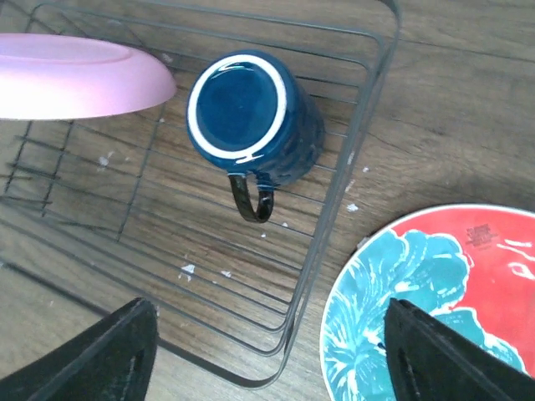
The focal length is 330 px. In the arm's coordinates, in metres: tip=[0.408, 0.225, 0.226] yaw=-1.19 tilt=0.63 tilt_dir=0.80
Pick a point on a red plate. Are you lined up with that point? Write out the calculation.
Red plate: at (435, 292)
Where the gripper would land if lowered straight down: (337, 269)
Gap right in the picture ≈ 0.076 m
Gap up in the picture ≈ -0.015 m
Picture right, in the arm's axes = (cos(yaw), sin(yaw)) = (cos(-1.19), sin(-1.19)) = (0.372, -0.928)
Picture up, in the arm's axes = (-sin(yaw), cos(yaw)) = (0.928, 0.372)
Move = gap right · picture right + gap up · picture up = 0.076 · (0.372, -0.928) + (-0.015) · (0.928, 0.372) = (0.014, -0.076) m
Target = tip + move = (0.408, 0.225) + (0.014, -0.076) = (0.422, 0.149) m
Length of the move = √(0.014² + (-0.076)²) = 0.077 m
Lined up (within 0.02 m)? 0.077 ≥ 0.02, so no
